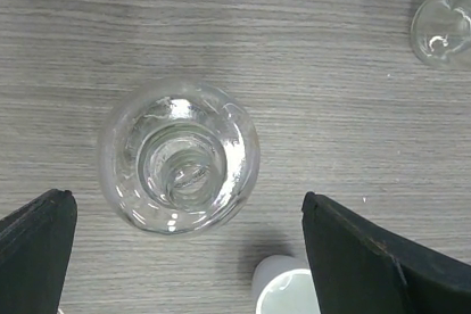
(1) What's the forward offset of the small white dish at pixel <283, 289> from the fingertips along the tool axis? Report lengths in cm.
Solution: 2.1
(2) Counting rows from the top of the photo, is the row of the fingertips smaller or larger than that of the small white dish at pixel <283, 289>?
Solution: smaller
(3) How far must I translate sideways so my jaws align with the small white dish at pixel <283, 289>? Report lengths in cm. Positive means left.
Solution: -5.4
